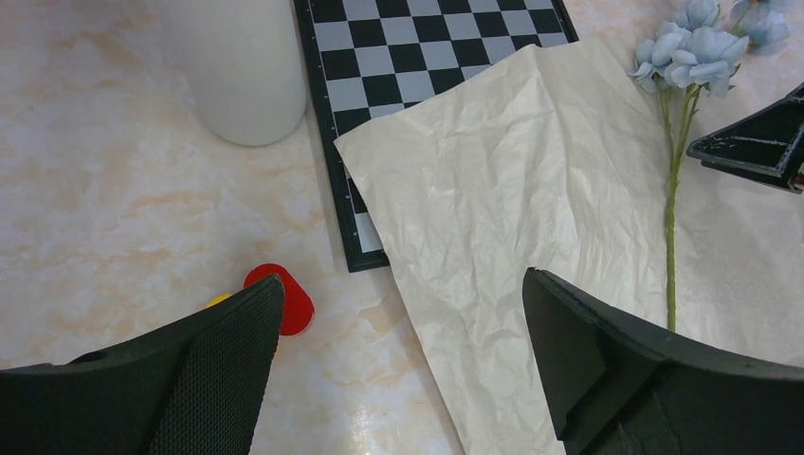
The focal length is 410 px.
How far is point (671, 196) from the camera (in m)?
0.443
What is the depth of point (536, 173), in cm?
37.9
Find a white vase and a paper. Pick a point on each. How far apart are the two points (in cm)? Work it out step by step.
White vase: pixel (232, 45), depth ≈ 27.2 cm
Paper: pixel (509, 174), depth ≈ 38.2 cm
Gap in the image plane ≈ 22.4 cm
Depth gap = 38.2 - 27.2 = 11.0 cm
Straight-line distance = √(gap in the image plane² + depth gap²) = √(22.4² + 11.0²) = 25.0 cm
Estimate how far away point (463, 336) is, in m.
0.352
